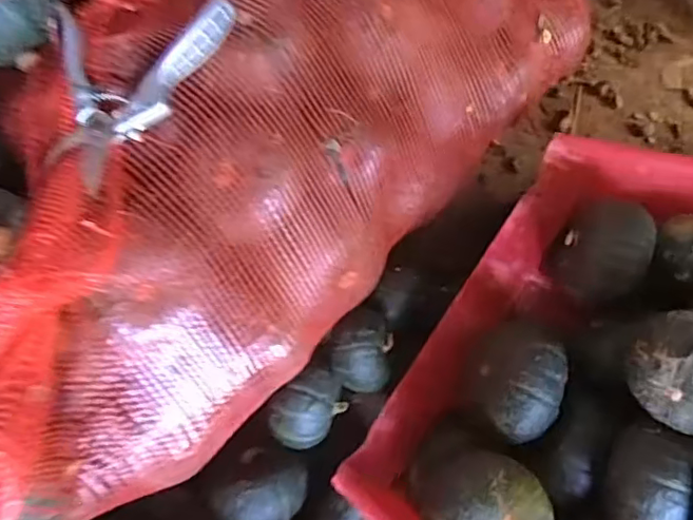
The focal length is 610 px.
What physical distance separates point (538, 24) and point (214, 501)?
1.848 feet

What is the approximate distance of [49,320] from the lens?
1.309ft

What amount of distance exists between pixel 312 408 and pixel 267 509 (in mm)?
101

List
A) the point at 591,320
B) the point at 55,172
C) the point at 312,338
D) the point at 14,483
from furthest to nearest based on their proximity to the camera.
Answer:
the point at 591,320
the point at 312,338
the point at 55,172
the point at 14,483

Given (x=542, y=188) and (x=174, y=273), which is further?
(x=542, y=188)

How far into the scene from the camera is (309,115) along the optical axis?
50.0 centimetres

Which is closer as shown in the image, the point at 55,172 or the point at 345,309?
the point at 55,172

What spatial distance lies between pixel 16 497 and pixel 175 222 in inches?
8.47

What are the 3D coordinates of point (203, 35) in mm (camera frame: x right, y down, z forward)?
(-112, -175, 474)

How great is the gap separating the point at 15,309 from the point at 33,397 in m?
0.059

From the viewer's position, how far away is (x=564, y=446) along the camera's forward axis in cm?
50.4

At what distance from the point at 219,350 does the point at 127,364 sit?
7.1 centimetres

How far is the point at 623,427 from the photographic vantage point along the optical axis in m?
0.523

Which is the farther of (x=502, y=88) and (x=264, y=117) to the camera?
(x=502, y=88)

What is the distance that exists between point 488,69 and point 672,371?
325 mm

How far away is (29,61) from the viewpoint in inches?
20.83

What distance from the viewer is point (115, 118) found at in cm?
46.8

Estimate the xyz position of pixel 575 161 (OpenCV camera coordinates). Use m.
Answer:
(0.219, -0.094, 0.579)

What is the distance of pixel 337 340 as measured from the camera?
1.865 ft

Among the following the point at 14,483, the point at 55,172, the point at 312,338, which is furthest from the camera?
the point at 312,338

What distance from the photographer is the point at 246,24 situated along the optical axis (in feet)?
1.595

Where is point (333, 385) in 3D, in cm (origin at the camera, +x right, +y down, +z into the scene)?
(-1.2, 11.7, 56.9)

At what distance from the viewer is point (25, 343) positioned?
0.389 metres
